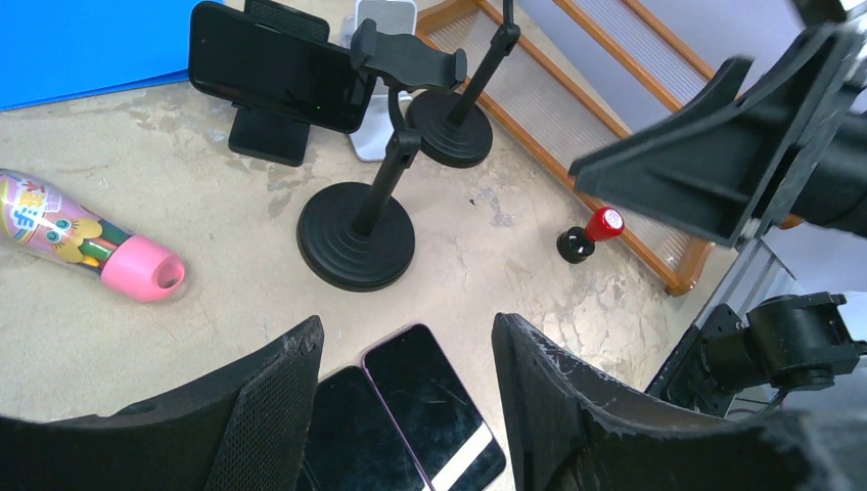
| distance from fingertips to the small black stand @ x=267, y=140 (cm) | 34.4 |
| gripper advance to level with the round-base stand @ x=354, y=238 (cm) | 19.9 |
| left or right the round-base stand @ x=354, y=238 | left |
